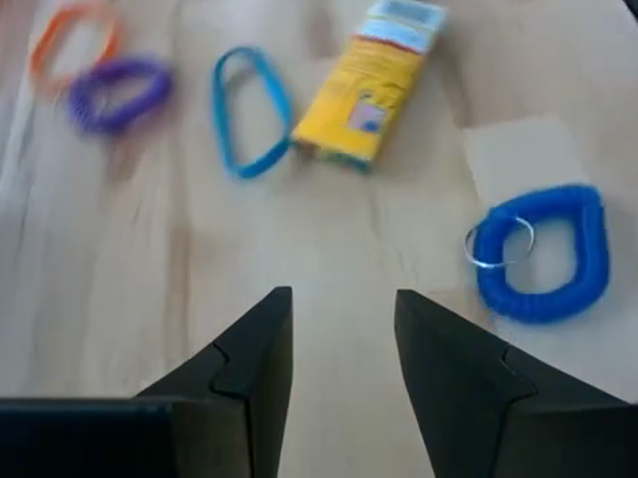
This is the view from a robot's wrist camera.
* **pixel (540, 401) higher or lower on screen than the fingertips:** Lower.
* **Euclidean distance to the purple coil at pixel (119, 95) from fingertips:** 7.2 in.
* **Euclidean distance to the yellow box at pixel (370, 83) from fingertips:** 4.7 in.
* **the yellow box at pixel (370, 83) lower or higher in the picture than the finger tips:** Higher.
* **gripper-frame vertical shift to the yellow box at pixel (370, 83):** 2.1 in up.
